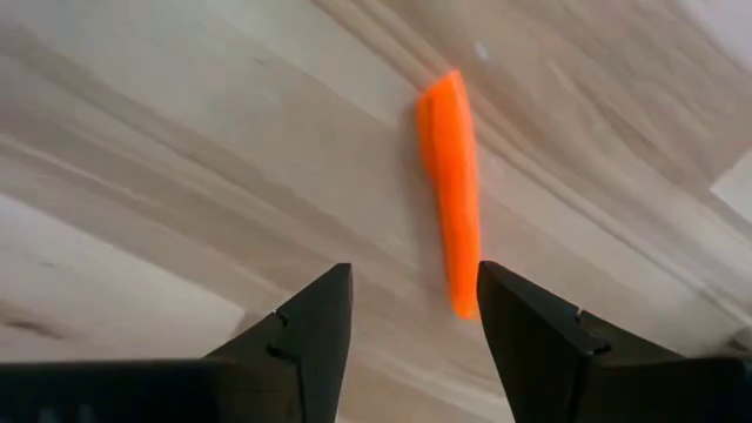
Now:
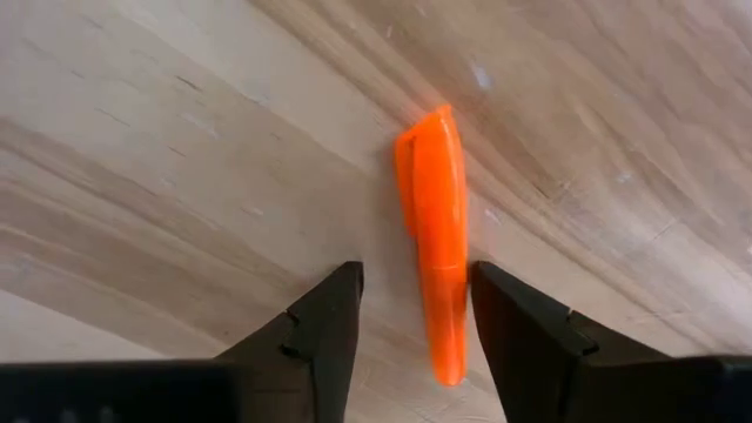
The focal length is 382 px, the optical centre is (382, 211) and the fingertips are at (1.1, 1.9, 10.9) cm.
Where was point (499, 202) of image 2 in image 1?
[502, 153]
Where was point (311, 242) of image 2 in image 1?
[350, 191]
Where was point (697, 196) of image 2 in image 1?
[658, 142]
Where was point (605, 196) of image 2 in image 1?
[586, 144]
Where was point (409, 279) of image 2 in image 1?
[430, 222]
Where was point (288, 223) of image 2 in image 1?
[334, 176]
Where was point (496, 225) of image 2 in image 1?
[500, 172]
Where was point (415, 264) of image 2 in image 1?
[435, 210]
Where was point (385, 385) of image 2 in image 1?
[412, 323]
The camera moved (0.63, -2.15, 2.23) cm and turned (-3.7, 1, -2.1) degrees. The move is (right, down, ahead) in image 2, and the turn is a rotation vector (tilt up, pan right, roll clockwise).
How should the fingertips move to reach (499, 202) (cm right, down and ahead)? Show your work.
In image 1: (502, 153)
Lens distortion: small
With the camera's turn undone = (502, 153) rotated by (3.7, -1, 2.1) degrees = (499, 132)
Disparity in y = 132 - 202 = -70 px
Pixels from centre = 132 - 211 = -79 px
Depth = (focal length * move down - pixels from centre * move ahead) / disparity = (382 * (-2.15) - (-79) * 2.23) / (-70) = (-821.3 - (-176.17)) / (-70) = -645.13 / (-70) = 9.2 cm
Right of the camera = (x - centre x) * depth / focal length = (499 - 382) * 9.2 / 382 = 2.8 cm
Down from the camera = (y - centre y) * depth / focal length = (202 - 211) * 9.2 / 382 = -0.2 cm
From the fingertips = (right, down, depth) - fingertips = (2.8, -0.2, 9.2) - (1.1, 1.9, 10.9) = (1.7, -2.1, -1.7) cm
Is that point where the fingertips would close? no
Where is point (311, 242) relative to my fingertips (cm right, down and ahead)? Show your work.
In image 1: (350, 191)
Lens distortion: small
With the camera's turn undone = (350, 191) rotated by (3.7, -1, 2.1) degrees = (344, 165)
Disparity in y = 165 - 242 = -77 px
Pixels from centre = 165 - 211 = -46 px
Depth = (focal length * move down - pixels from centre * move ahead) / disparity = (382 * (-2.15) - (-46) * 2.23) / (-77) = (-821.3 - (-102.58)) / (-77) = -718.72 / (-77) = 9.3 cm
Right of the camera = (x - centre x) * depth / focal length = (311 - 382) * 9.3 / 382 = -1.7 cm
Down from the camera = (y - centre y) * depth / focal length = (242 - 211) * 9.3 / 382 = 0.8 cm
From the fingertips = (right, down, depth) - fingertips = (-1.7, 0.8, 9.3) - (1.1, 1.9, 10.9) = (-2.8, -1.1, -1.6) cm
Is that point where the fingertips would close? maybe
